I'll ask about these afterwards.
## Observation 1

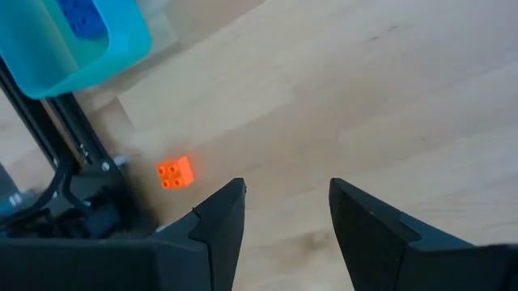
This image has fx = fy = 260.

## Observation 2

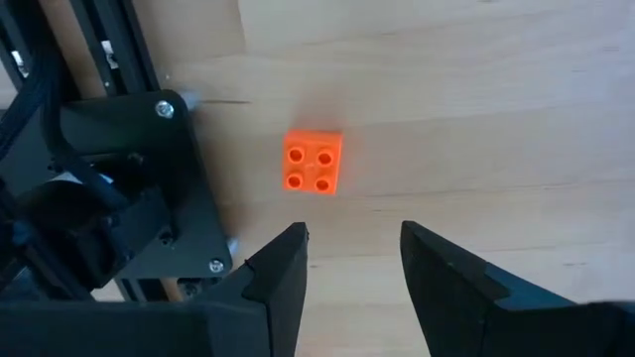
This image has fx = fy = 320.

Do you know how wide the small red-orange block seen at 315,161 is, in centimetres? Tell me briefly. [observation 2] About 3.3 centimeters across.
